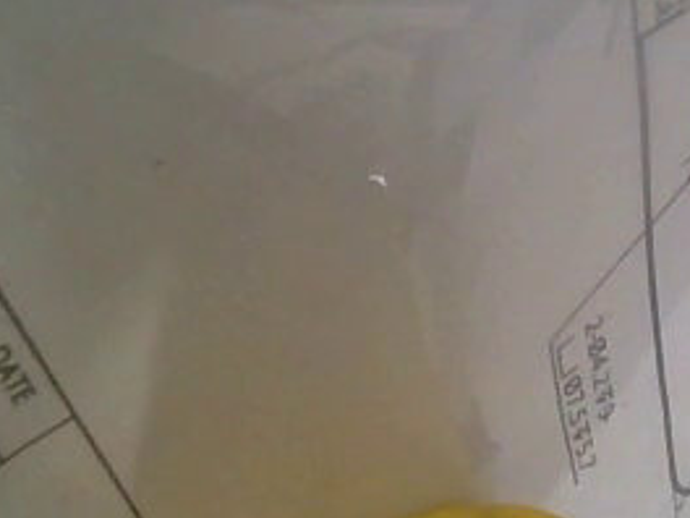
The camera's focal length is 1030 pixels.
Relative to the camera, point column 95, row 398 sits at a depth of 6.6 centimeters.
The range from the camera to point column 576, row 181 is 8.1 centimeters.
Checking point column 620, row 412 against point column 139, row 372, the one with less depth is point column 139, row 372.
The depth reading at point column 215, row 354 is 6.9 centimeters.
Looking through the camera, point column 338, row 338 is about 7.4 centimeters away.
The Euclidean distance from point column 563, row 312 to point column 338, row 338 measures 2.3 centimeters.
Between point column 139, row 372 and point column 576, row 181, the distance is 3.7 centimeters.
